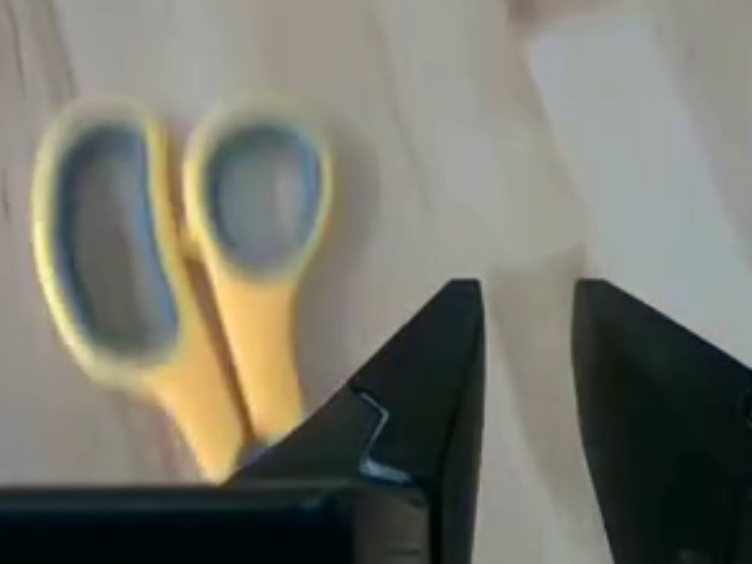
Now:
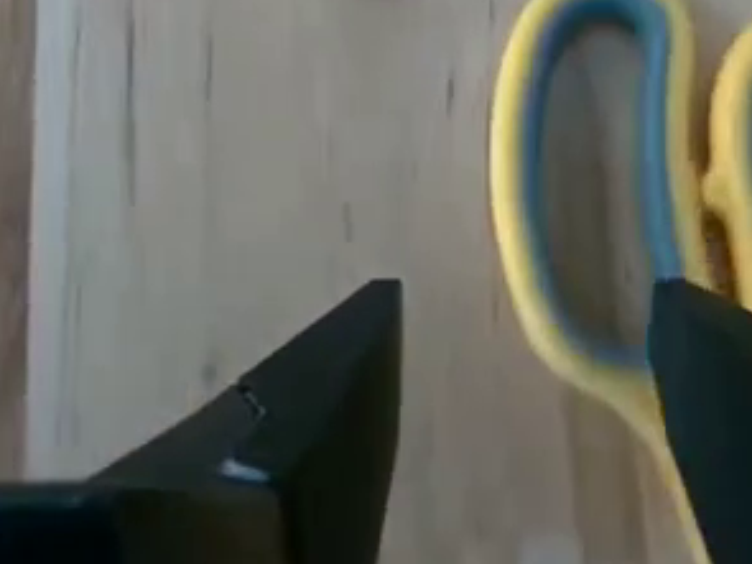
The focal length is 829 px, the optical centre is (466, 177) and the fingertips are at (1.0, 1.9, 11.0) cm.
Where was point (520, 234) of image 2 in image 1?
[60, 287]
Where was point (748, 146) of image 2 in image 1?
[207, 209]
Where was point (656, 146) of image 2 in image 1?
[148, 217]
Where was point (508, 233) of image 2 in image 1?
[51, 288]
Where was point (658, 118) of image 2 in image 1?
[147, 198]
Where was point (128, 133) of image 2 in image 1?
out of view
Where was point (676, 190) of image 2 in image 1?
[165, 243]
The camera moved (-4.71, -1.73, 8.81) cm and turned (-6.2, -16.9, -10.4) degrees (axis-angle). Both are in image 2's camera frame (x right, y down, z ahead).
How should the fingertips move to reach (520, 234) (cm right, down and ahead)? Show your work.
Match in image 1: (60, 287)
Lens distortion: small
Corrected for the turn = (60, 287) rotated by (6.2, 16.9, 10.4) degrees = (328, 144)
Disparity in x = 328 − 520 = -192 px
Pixels from centre = 328 − 466 = -138 px
Depth = (focal length × move right − pixels from centre × move ahead) ÷ disparity = (829 × (-4.71) − (-138) × 8.81) ÷ (-192) = (-3904.59 − (-1215.78)) ÷ (-192) = -2688.81 ÷ (-192) = 14.0 cm
Right of the camera = (x − centre x) × depth ÷ focal length = (520 − 466) × 14.0 ÷ 829 = 0.9 cm
Down from the camera = (y − centre y) × depth ÷ focal length = (234 − 177) × 14.0 ÷ 829 = 1.0 cm
Offset = (right, down, depth) − fingertips = (0.9, 1.0, 14.0) − (1.0, 1.9, 11.0) = (-0.1, -0.9, 3.0) cm
Is that point where the fingertips would close? no
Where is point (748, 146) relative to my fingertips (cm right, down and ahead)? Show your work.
Match in image 1: (207, 209)
Lens distortion: small
Corrected for the turn = (207, 209) rotated by (6.2, 16.9, 10.4) degrees = (464, 96)
Disparity in x = 464 − 748 = -284 px
Pixels from centre = 464 − 466 = -2 px
Depth = (focal length × move right − pixels from centre × move ahead) ÷ disparity = (829 × (-4.71) − (-2) × 8.81) ÷ (-284) = (-3904.59 − (-17.62)) ÷ (-284) = -3886.97 ÷ (-284) = 13.7 cm
Right of the camera = (x − centre x) × depth ÷ focal length = (748 − 466) × 13.7 ÷ 829 = 4.7 cm
Down from the camera = (y − centre y) × depth ÷ focal length = (146 − 177) × 13.7 ÷ 829 = -0.5 cm
Offset = (right, down, depth) − fingertips = (4.7, -0.5, 13.7) − (1.0, 1.9, 11.0) = (3.7, -2.4, 2.7) cm
Is that point where the fingertips would close? no
